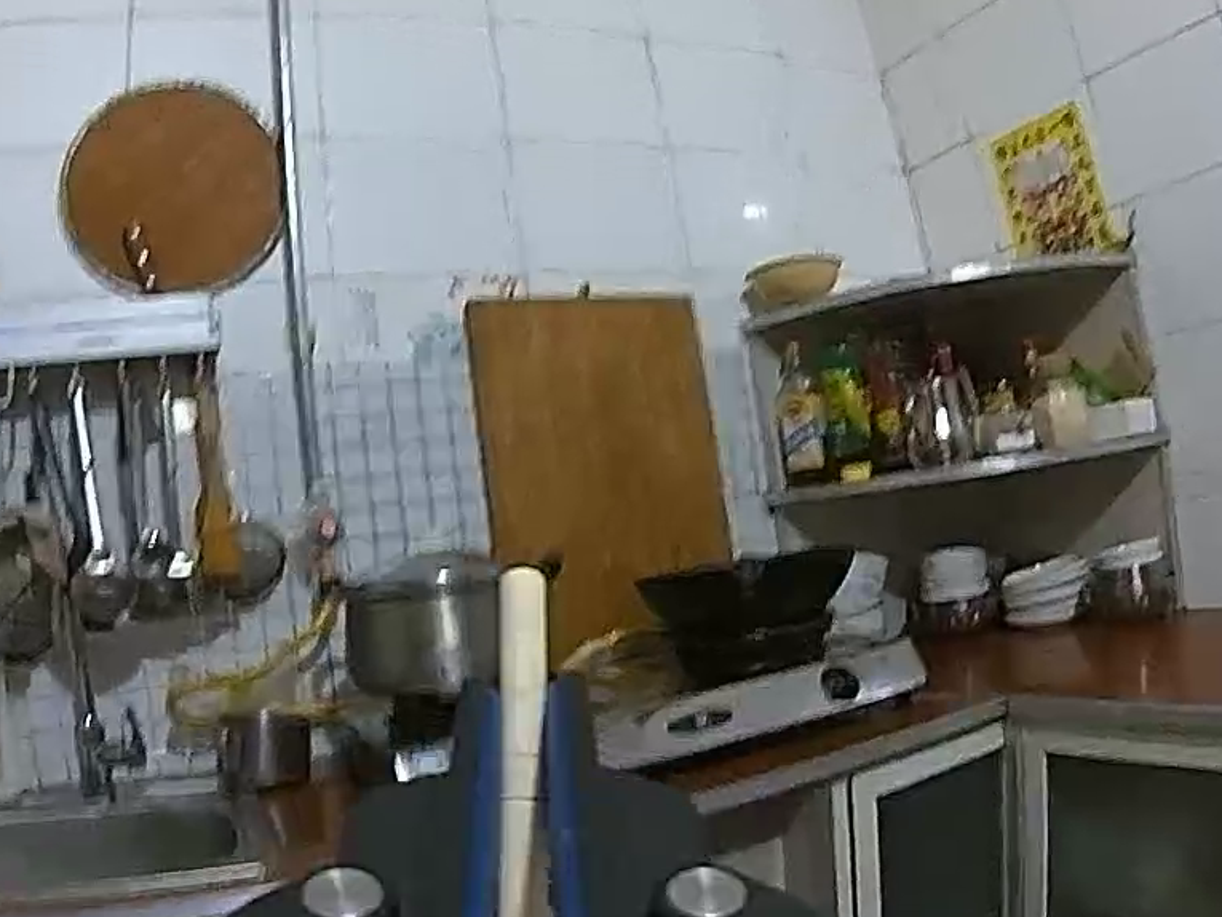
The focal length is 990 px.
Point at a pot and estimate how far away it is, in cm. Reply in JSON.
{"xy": [419, 627], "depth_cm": 113.7}
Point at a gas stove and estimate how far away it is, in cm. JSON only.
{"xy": [836, 684], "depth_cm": 115.7}
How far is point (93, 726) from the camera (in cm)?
118.3
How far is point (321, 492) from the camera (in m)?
1.442
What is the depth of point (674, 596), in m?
1.297
